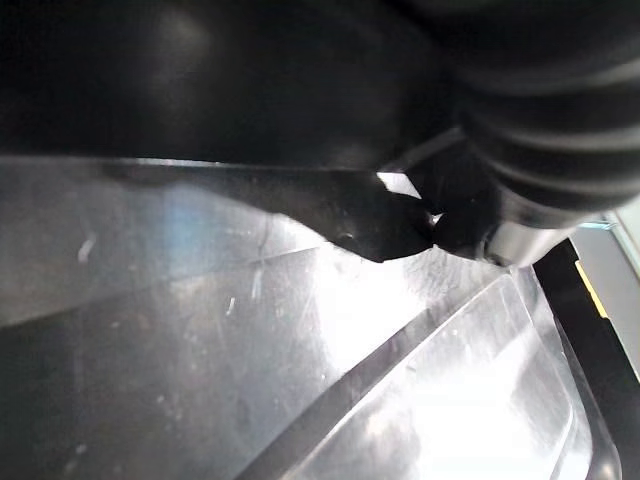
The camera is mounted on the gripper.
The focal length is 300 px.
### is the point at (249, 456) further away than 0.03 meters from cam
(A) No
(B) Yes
B

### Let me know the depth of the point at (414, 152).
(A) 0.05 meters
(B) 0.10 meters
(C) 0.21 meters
B

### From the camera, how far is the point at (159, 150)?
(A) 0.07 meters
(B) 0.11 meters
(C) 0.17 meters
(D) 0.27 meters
A

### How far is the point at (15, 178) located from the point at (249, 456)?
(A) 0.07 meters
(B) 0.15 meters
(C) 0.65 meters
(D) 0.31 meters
A

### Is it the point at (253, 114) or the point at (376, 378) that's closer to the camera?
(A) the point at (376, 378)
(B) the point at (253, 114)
B

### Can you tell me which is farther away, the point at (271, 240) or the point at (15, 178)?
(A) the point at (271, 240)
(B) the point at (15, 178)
A

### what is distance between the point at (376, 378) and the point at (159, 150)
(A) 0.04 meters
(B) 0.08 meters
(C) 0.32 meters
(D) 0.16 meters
B

